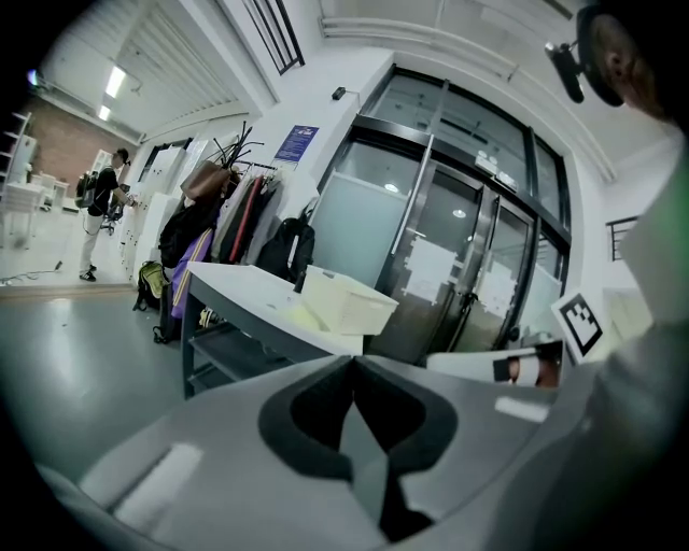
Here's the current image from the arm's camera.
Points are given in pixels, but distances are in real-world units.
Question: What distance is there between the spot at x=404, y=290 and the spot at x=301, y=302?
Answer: Best guess: 112.4 cm.

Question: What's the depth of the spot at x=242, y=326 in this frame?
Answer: 45.7 cm or so.

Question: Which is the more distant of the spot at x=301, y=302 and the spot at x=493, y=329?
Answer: The spot at x=493, y=329 is the farther one.

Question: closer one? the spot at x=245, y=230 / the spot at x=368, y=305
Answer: Should be the spot at x=368, y=305.

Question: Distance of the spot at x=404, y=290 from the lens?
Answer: 153.7 cm or so.

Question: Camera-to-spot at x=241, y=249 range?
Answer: 104.5 cm from the camera.

